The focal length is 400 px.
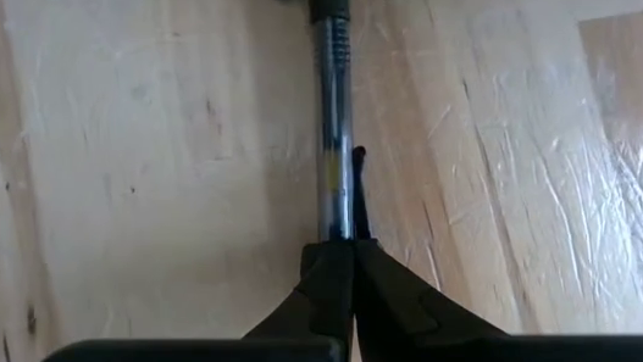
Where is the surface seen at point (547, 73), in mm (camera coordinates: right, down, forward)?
(55, -26, 97)

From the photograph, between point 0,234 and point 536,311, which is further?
point 536,311

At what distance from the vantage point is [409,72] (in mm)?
91

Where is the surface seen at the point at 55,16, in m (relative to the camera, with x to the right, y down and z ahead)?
(-0.054, -0.033, 0.078)

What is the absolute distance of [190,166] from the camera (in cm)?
8.4

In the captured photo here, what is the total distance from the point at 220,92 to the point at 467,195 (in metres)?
0.06

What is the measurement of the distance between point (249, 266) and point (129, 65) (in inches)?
1.93

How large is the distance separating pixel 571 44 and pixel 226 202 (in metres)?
0.09

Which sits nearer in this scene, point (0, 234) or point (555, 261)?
point (0, 234)

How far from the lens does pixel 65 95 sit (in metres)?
0.08

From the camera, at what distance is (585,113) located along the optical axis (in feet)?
0.33

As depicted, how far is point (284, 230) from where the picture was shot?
0.09m

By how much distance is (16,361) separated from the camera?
0.258ft

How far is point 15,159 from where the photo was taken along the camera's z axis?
0.255ft

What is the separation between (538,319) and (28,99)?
0.412 feet

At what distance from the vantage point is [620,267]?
102 mm

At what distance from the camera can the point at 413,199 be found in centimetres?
9.2

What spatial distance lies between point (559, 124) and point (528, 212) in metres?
0.02

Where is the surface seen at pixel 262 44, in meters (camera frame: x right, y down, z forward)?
(-0.013, -0.030, 0.086)

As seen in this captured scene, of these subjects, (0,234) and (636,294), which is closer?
(0,234)
